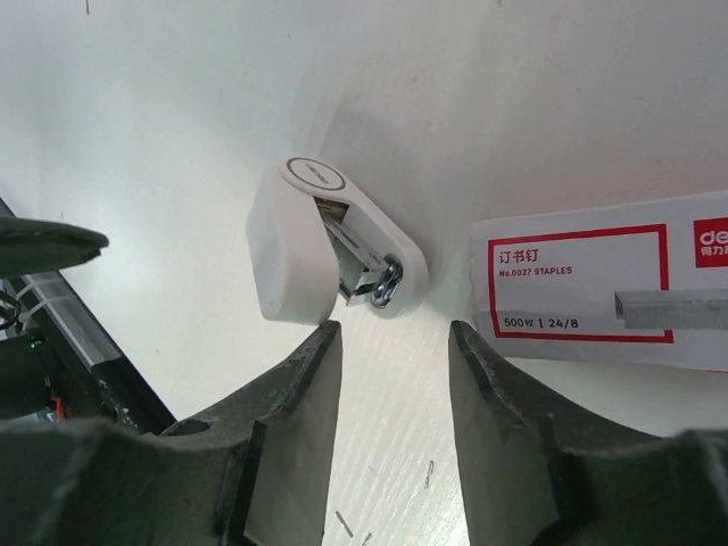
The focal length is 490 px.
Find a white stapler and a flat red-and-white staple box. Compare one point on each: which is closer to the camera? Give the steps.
White stapler: pixel (312, 245), depth: about 13.7 cm
Flat red-and-white staple box: pixel (630, 279), depth: about 10.8 cm
Depths: 10.8 < 13.7
Answer: flat red-and-white staple box
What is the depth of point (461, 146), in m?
0.146
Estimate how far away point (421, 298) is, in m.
0.161
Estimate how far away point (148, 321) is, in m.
0.293
